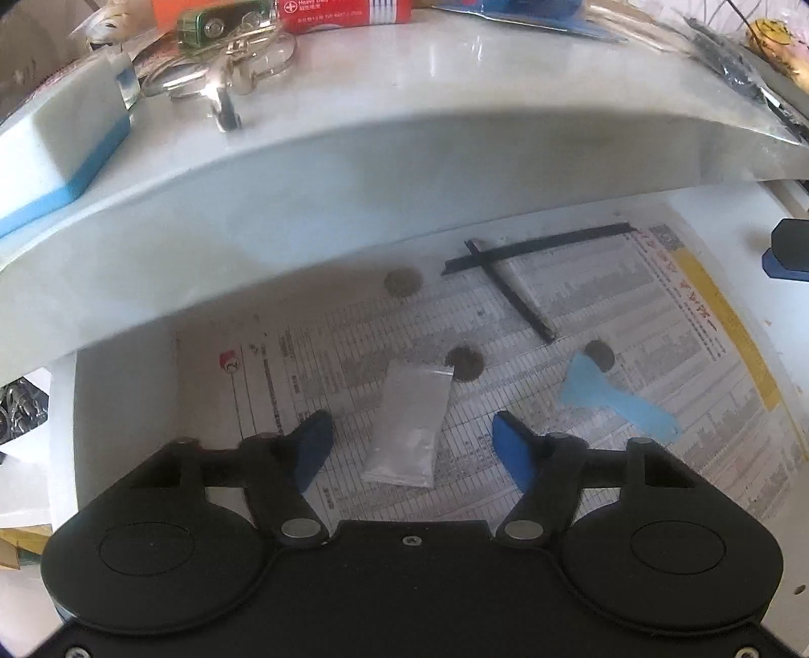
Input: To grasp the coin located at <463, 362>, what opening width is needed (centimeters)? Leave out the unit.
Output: 1.7
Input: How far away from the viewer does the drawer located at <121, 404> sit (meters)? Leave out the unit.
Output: 0.112
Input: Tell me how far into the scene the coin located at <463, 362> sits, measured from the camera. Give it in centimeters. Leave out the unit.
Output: 18.5
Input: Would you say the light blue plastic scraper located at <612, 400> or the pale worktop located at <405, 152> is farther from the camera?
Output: light blue plastic scraper
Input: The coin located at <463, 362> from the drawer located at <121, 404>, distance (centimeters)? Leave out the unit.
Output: 15.5
